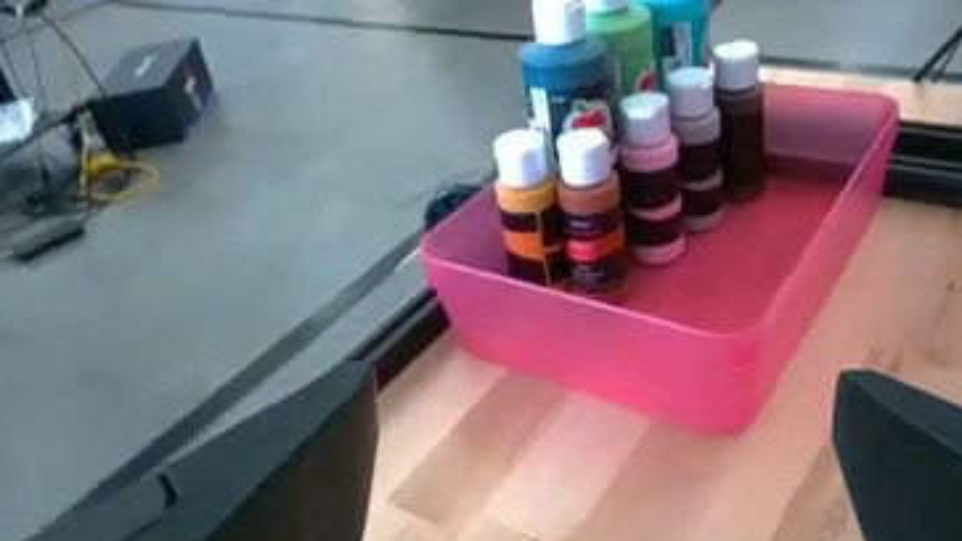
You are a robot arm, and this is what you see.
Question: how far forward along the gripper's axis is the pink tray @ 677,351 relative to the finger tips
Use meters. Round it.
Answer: 0.24 meters.

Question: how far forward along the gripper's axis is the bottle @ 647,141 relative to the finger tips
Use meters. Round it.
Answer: 0.37 meters.

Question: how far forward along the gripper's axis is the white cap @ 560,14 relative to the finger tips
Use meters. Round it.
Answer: 0.37 meters.

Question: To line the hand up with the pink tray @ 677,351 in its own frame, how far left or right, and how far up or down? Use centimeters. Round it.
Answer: Right 5 centimeters and down 11 centimeters.

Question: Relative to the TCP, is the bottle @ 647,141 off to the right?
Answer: Yes.

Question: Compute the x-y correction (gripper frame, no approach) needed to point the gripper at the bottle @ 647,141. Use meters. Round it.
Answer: Right 0.05 meters and down 0.05 meters.

